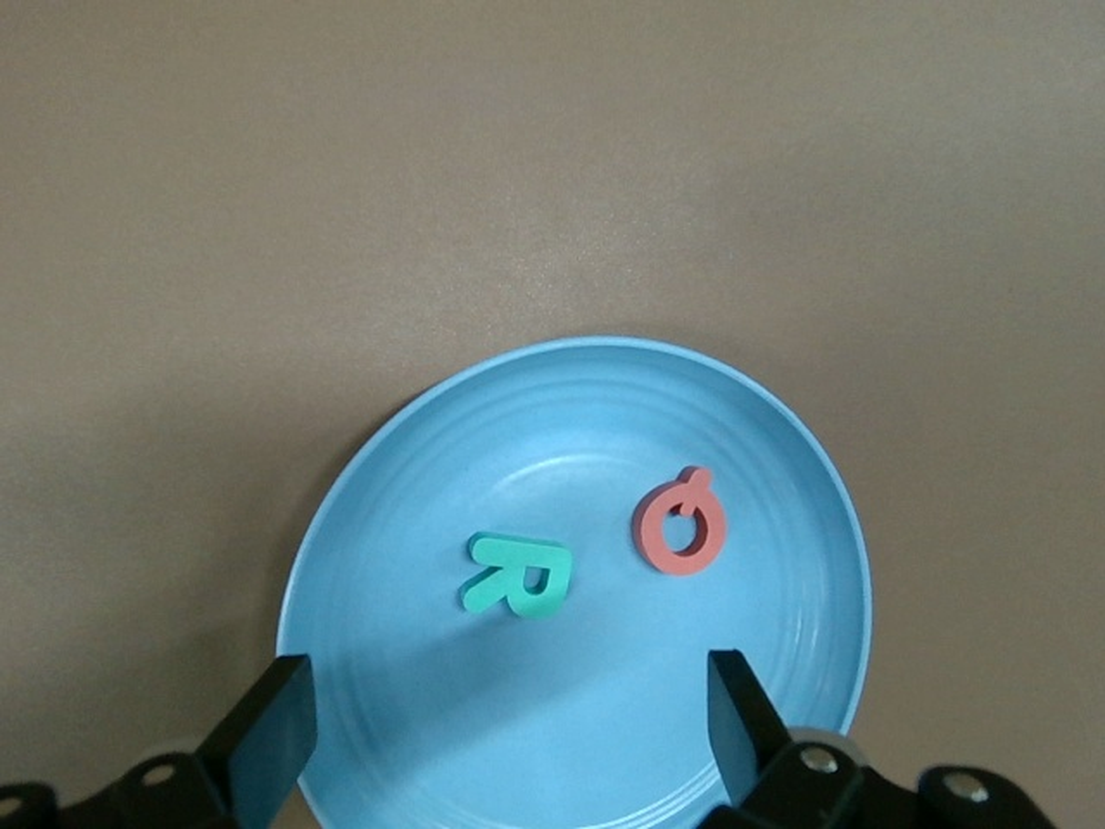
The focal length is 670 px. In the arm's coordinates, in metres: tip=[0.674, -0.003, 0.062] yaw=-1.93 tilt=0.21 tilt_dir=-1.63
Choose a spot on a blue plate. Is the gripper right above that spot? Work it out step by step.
Blue plate: pixel (788, 518)
Going straight down, the gripper lands at: (487, 591)
Offset right in the picture ≈ 0.110 m
Offset up in the picture ≈ 0.018 m
Picture right, in the arm's axes = (cos(yaw), sin(yaw)) = (cos(-1.93), sin(-1.93)) = (-0.352, -0.936)
Picture up, in the arm's axes = (-sin(yaw), cos(yaw)) = (0.936, -0.352)
Move = offset right × picture right + offset up × picture up = 0.110 × (-0.352, -0.936) + 0.018 × (0.936, -0.352) = (-0.022, -0.109) m
New position = tip + move = (0.674, -0.003) + (-0.022, -0.109) = (0.652, -0.112) m
Distance to move = √((-0.022)² + (-0.109)²) = 0.111 m
Lined up (within 0.02 m)? 0.111 ≥ 0.02, so no
